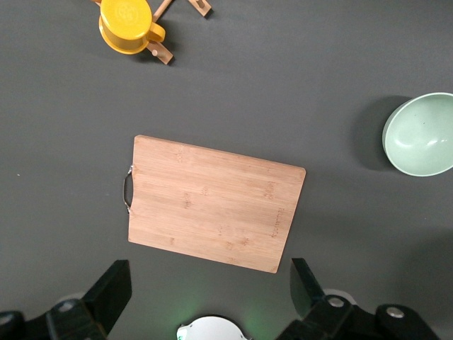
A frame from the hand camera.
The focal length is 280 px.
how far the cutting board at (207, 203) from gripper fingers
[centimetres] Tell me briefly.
Roughly 38.8 centimetres.
